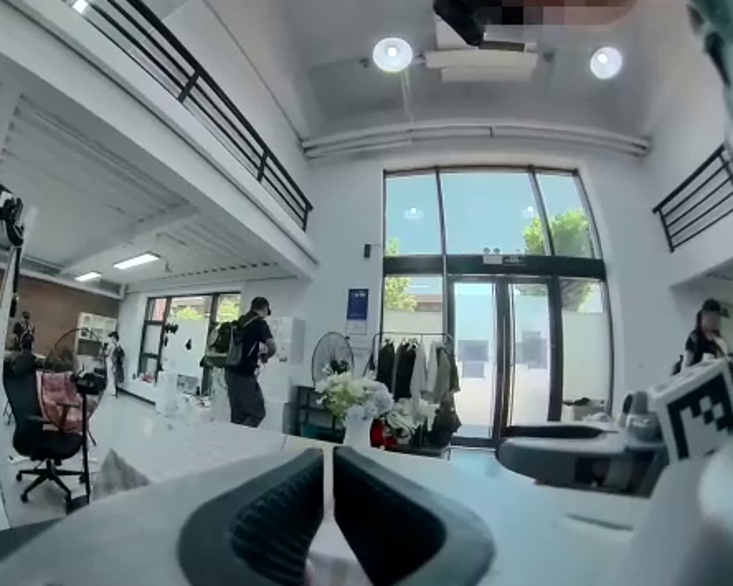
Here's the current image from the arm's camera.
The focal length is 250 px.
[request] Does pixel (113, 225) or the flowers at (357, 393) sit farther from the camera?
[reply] pixel (113, 225)
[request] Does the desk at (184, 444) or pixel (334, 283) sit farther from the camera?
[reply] pixel (334, 283)
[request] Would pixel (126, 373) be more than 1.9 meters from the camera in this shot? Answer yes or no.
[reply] yes
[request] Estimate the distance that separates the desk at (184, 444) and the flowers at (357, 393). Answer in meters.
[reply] 0.723 meters
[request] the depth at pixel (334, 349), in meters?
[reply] 2.830 meters
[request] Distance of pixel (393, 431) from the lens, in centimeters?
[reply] 267.9 centimeters
